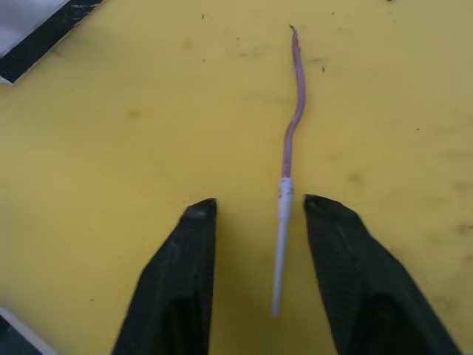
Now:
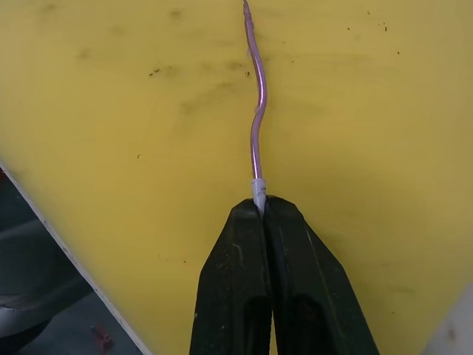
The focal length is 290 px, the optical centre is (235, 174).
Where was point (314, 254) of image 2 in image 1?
on the gripper
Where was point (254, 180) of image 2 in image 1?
moved
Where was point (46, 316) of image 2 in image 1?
out of view
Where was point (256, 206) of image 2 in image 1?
on the gripper
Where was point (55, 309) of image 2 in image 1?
out of view
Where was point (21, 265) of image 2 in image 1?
out of view
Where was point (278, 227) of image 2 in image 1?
on the gripper
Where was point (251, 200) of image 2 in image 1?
on the gripper
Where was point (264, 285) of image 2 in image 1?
on the gripper
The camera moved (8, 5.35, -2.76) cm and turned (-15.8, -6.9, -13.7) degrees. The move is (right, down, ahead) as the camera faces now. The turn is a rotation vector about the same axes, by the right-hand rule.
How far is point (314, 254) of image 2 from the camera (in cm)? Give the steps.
In image 1: it moves with the camera, so can't triangulate
Estimated depth ~ 6.8 cm
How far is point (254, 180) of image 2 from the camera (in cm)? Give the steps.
In image 1: it moved, so can't triangulate
Estimated depth ~ 9.9 cm
